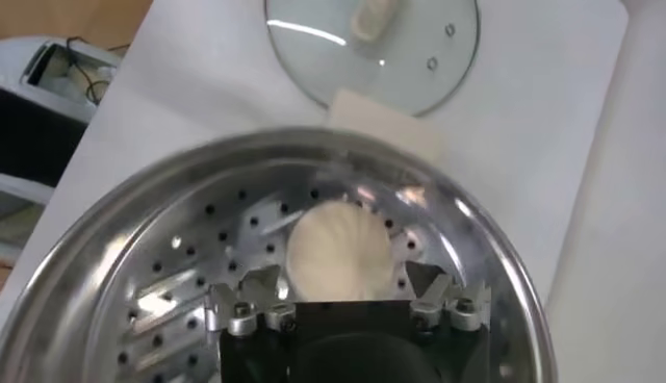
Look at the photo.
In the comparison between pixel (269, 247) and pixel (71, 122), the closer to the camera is pixel (269, 247).
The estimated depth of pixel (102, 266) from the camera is twenty-five centimetres.
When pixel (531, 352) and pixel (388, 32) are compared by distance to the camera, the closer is pixel (531, 352).
